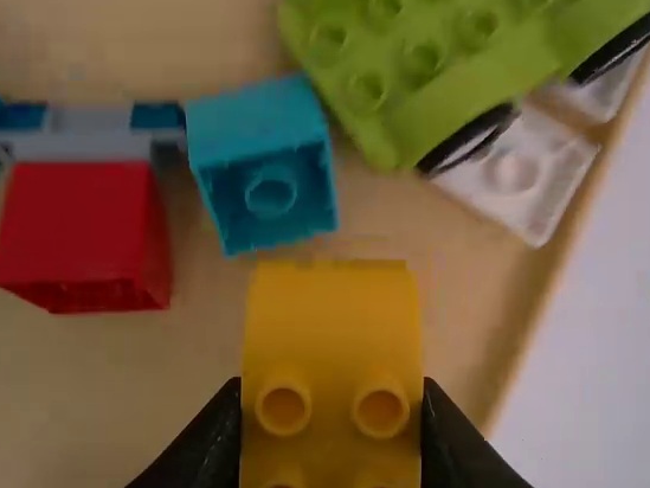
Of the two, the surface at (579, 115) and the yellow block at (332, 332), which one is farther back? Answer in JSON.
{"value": "surface at (579, 115)"}

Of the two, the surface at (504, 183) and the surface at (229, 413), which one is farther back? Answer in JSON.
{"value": "surface at (504, 183)"}

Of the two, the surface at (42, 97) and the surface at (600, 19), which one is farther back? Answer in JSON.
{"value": "surface at (42, 97)"}

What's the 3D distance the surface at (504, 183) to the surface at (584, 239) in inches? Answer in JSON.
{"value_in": 1.5}

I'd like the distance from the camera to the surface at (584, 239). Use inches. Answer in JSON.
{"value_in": 5.7}

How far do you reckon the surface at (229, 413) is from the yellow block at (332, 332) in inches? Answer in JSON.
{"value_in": 0.9}

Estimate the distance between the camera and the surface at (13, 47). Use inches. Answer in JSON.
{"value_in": 5.0}

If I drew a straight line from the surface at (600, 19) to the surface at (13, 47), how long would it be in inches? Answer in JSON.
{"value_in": 5.9}

